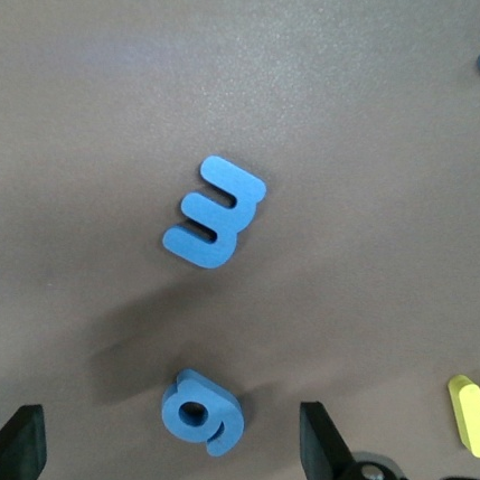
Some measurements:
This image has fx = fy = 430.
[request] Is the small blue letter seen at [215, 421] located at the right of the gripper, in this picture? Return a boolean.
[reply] True
